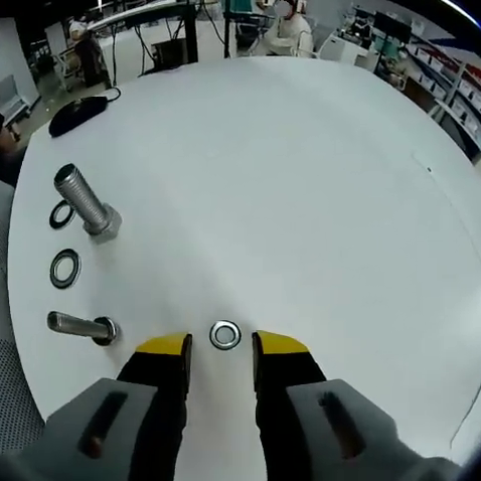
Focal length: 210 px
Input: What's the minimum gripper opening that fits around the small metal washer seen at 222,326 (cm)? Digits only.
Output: 2.0
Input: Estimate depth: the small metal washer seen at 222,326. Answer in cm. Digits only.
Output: 12.7
